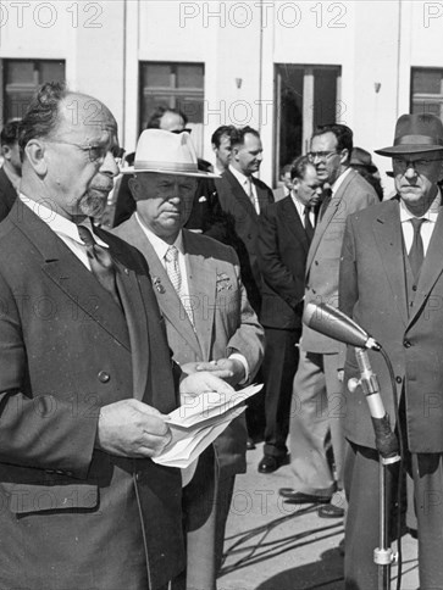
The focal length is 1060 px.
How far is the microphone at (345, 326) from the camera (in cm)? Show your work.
Edges: (303, 310), (379, 344)
Physical span across the view ≈ 29.4 cm
Apparent span = √((379 - 303)² + (344 - 310)²) = 83 px
Depth = focal length × physical span / apparent span = 1060 × 29.4 / 83 = 375.5 cm
